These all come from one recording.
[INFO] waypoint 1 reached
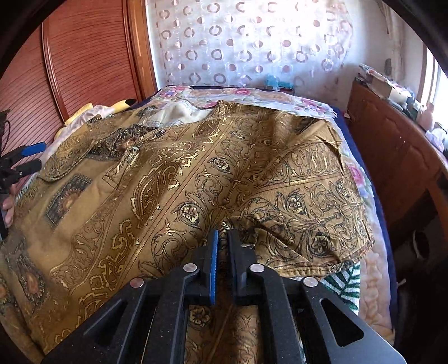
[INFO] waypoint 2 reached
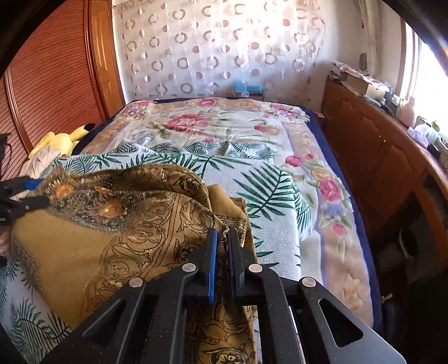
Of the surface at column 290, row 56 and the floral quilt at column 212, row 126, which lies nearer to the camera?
The floral quilt at column 212, row 126
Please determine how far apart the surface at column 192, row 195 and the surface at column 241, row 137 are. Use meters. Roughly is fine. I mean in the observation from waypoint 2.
0.84 meters
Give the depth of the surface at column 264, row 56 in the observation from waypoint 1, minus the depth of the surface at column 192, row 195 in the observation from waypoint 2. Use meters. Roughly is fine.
1.22 meters
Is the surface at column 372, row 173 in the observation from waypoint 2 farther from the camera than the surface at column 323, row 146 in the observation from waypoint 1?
Yes
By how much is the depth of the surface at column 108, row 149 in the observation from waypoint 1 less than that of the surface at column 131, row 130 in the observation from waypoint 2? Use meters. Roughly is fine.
0.76 meters
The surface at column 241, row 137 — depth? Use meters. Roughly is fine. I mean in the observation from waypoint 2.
0.93 meters
